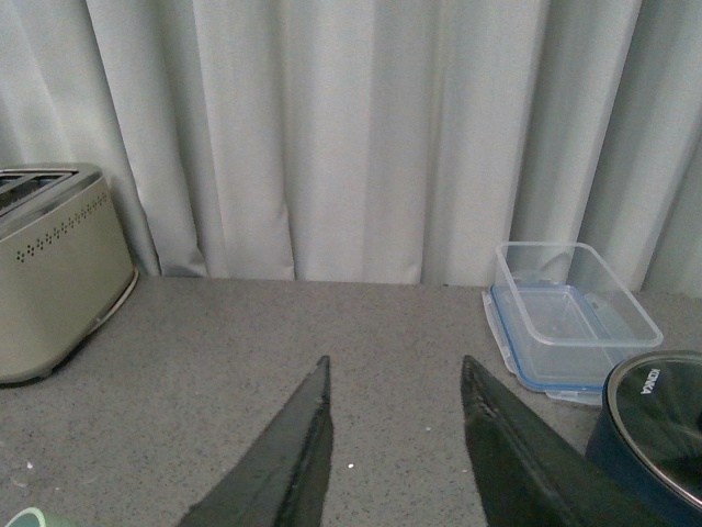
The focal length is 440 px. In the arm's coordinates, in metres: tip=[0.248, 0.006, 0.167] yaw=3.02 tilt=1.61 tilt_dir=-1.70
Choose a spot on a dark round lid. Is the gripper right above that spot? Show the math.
Dark round lid: pixel (654, 389)
Spot straight below the gripper: below the picture
Error right in the picture ≈ 0.255 m
Error up in the picture ≈ 0.213 m
Picture right, in the arm's axes = (cos(yaw), sin(yaw)) = (cos(3.02), sin(3.02)) = (-0.993, 0.121)
Picture up, in the arm's axes = (-sin(yaw), cos(yaw)) = (-0.121, -0.993)
Move = error right * picture right + error up * picture up = 0.255 * (-0.993, 0.121) + 0.213 * (-0.121, -0.993) = (-0.279, -0.181) m
Goal = tip + move = (0.248, 0.006) + (-0.279, -0.181) = (-0.031, -0.175) m
Distance to move = sqrt((-0.279)^2 + (-0.181)^2) = 0.333 m
Lined up (within 0.02 m)? 0.333 >= 0.02, so no
